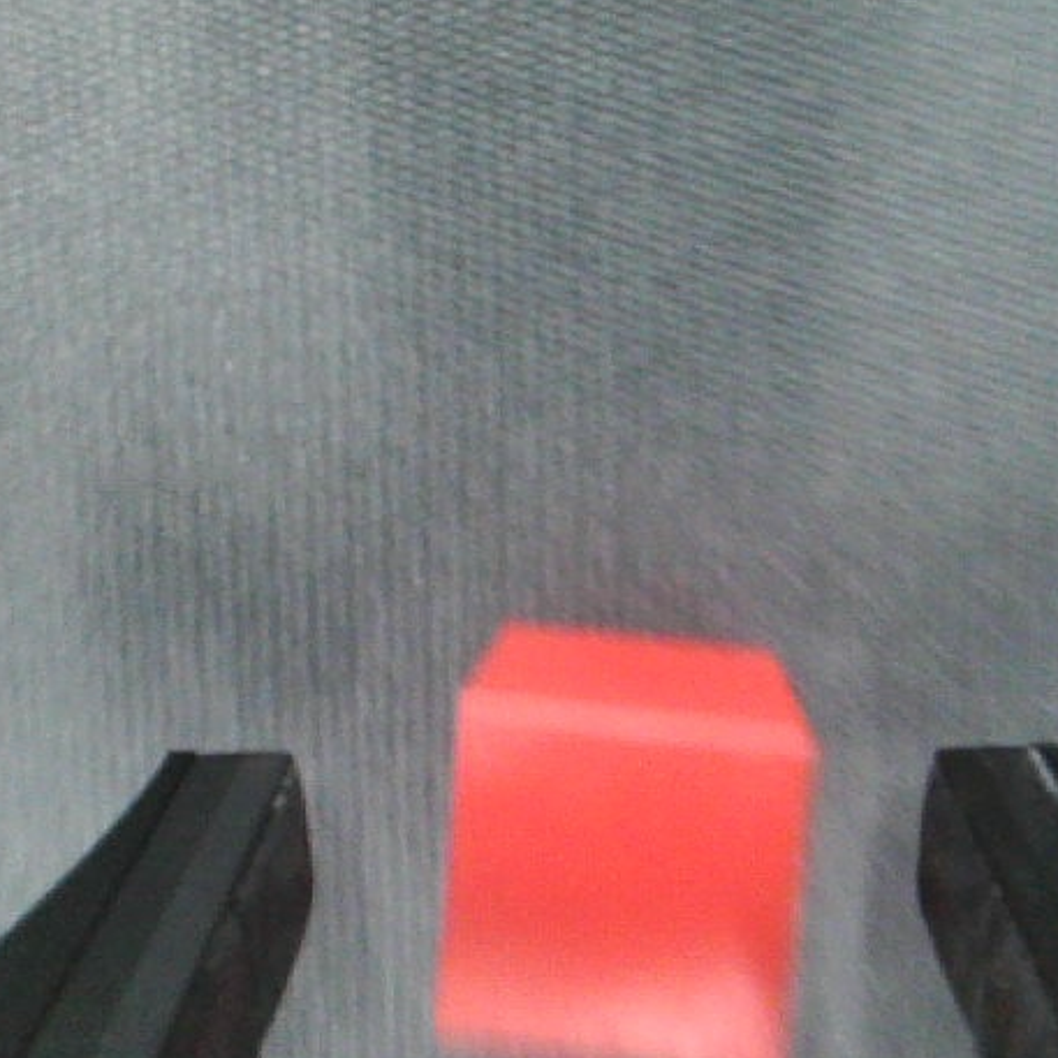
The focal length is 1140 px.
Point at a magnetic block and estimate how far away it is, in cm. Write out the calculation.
Position in the image: (635, 769)
Opposite edges: (452, 840), (803, 870)
Span in the image = √((803 - 452)² + (870 - 840)²) = 352 px
Physical span ≈ 3.3 cm
Distance from the camera = focal length × physical span / span in the image = 1140 × 3.3 / 352 = 10.7 cm
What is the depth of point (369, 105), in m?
0.13
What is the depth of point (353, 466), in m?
0.14
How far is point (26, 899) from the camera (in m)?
0.14
